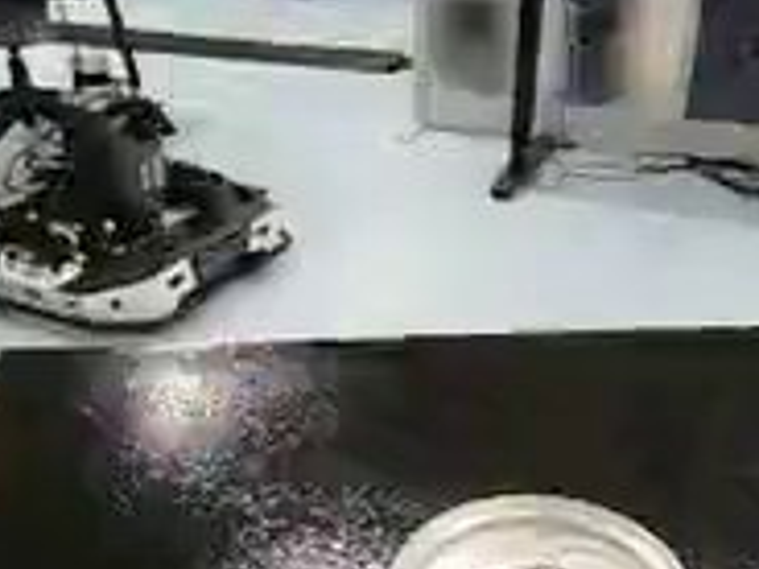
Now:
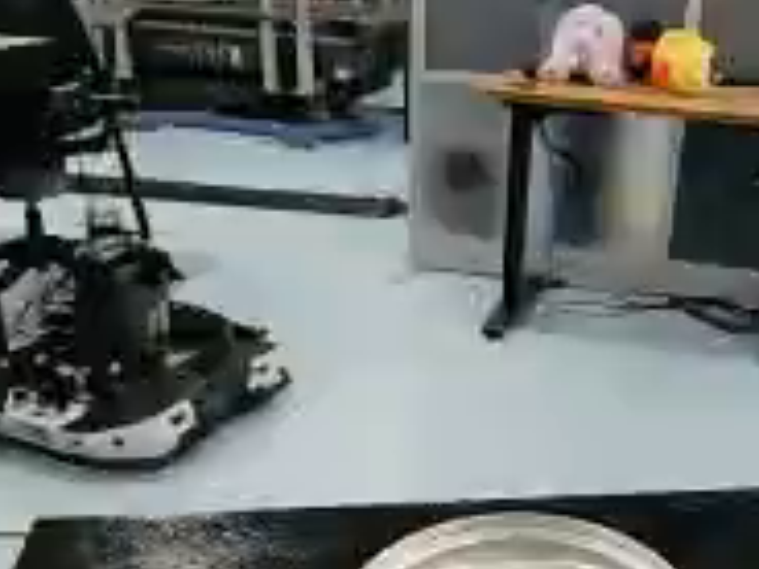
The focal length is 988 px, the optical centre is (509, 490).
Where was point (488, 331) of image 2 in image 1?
[496, 193]
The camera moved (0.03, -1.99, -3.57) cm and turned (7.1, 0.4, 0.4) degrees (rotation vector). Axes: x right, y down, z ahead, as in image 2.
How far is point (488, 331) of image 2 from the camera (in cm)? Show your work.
Same point in image 1: (496, 193)
Lens distortion: small
Without the rotation = (496, 193) rotated by (-7.1, -0.4, -0.4) degrees = (488, 322)
Shift in y = 322 − 331 = -9 px, too small to triangulate
Estimated depth ≈ 293.2 cm
